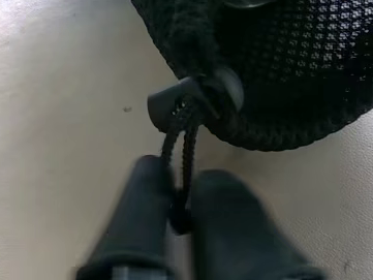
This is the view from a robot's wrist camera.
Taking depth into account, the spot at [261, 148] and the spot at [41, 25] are 10.7 cm apart.
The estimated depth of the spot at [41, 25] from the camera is 16.2 cm.
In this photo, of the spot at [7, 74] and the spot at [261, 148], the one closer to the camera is the spot at [261, 148].
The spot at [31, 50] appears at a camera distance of 15.5 cm.
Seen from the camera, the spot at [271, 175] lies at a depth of 11.3 cm.
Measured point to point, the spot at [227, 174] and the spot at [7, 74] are 10.3 cm apart.
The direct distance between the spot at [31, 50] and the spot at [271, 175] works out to 10.4 cm.
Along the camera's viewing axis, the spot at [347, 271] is 10.2 cm out.
